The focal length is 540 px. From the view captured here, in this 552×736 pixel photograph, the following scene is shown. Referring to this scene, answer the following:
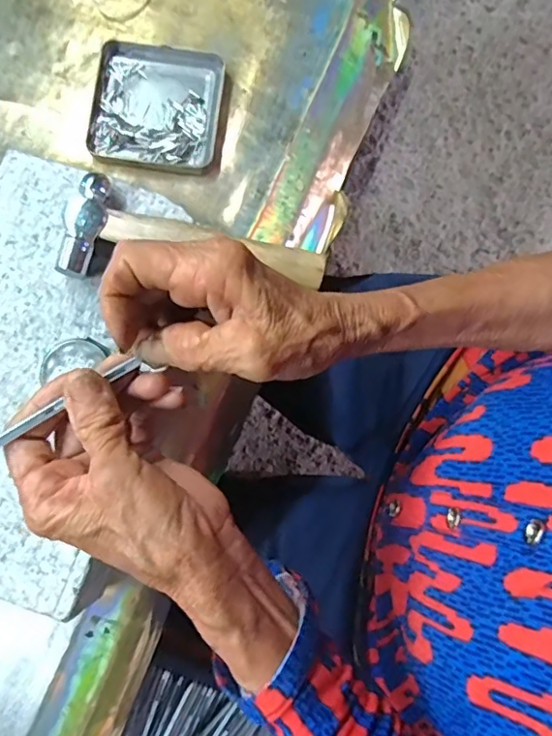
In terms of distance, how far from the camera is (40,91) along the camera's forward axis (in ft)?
1.42

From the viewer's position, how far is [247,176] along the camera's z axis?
0.42 meters

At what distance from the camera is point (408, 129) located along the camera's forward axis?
1.04 m

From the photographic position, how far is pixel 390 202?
3.302 ft

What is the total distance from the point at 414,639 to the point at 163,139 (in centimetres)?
38.7

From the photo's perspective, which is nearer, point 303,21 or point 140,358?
point 140,358

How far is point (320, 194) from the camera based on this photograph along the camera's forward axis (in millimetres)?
438

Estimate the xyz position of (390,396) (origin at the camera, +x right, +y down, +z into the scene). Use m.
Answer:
(0.090, 0.022, 0.427)

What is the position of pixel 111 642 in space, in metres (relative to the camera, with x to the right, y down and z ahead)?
(-0.115, 0.192, 0.381)

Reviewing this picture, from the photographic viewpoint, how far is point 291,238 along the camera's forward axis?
1.398 feet

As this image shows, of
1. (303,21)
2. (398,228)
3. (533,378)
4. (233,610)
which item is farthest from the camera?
(398,228)

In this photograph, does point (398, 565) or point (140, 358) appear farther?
point (398, 565)

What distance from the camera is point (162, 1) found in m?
0.45

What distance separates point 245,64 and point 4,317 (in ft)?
0.92

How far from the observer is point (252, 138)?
16.85 inches

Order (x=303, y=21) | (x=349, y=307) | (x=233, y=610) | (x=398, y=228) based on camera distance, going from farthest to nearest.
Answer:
(x=398, y=228)
(x=303, y=21)
(x=349, y=307)
(x=233, y=610)

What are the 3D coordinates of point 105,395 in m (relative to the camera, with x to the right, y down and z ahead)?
(-0.077, 0.012, 0.244)

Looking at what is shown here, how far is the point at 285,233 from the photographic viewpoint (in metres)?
0.42

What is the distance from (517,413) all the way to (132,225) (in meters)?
0.24

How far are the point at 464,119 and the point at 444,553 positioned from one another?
0.97 meters

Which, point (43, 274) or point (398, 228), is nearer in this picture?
point (43, 274)

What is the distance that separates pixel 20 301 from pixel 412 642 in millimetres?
296

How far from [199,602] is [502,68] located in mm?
1177
